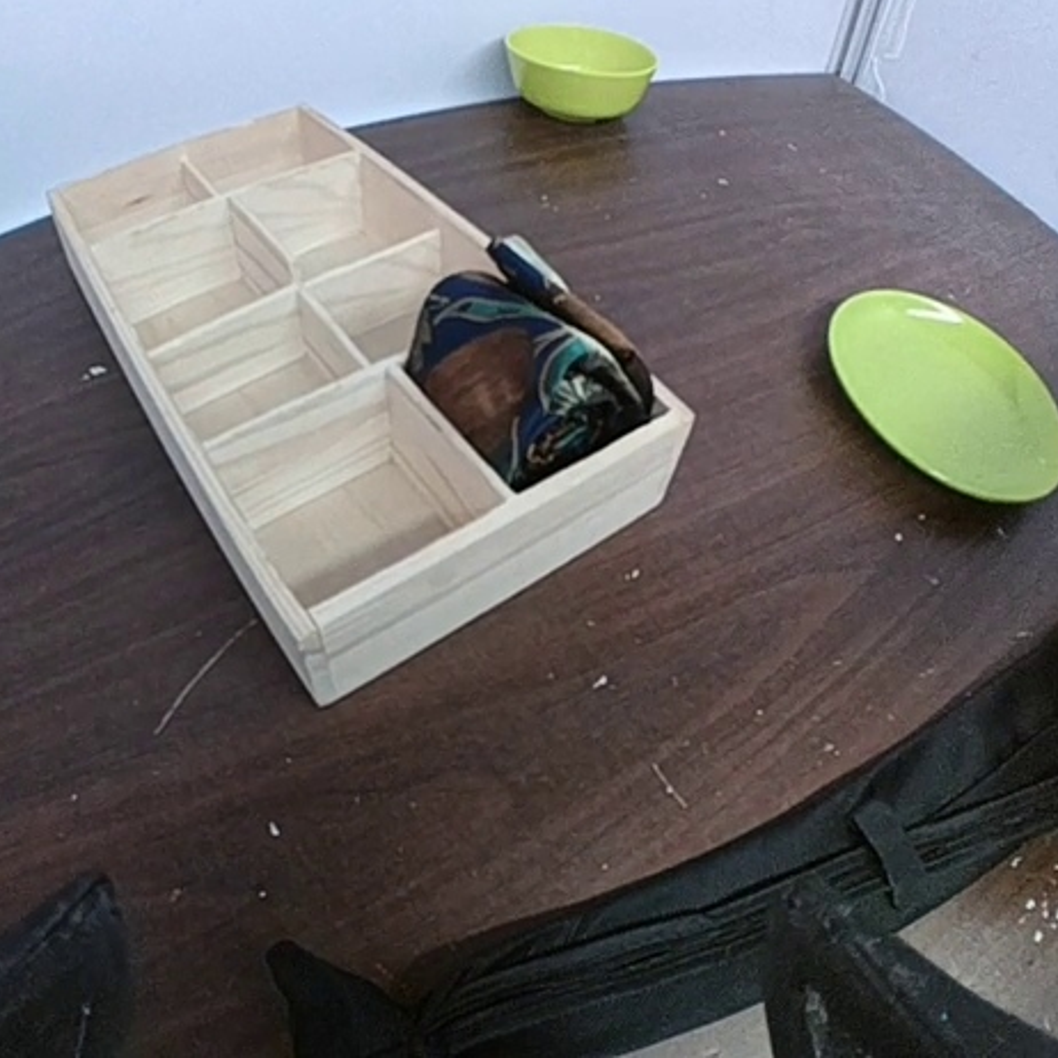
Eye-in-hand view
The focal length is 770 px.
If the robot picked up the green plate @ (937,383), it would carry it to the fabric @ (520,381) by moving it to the left in the frame.
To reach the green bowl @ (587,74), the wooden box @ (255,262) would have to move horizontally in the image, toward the right.
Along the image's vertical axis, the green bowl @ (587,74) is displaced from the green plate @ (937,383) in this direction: up.
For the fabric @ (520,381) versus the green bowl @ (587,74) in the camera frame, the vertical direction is down.
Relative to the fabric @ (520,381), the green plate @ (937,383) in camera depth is farther.
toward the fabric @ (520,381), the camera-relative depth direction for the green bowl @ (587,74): closer
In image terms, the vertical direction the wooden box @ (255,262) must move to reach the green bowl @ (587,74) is up.
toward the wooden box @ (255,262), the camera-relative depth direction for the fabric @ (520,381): farther
